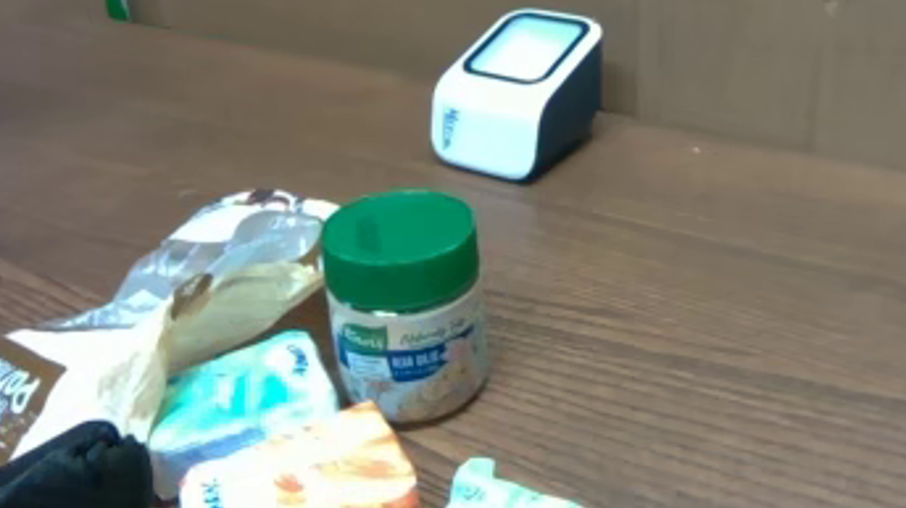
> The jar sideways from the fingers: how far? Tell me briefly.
From here, 2.9 inches left.
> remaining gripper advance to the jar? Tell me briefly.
Something like 8.6 inches.
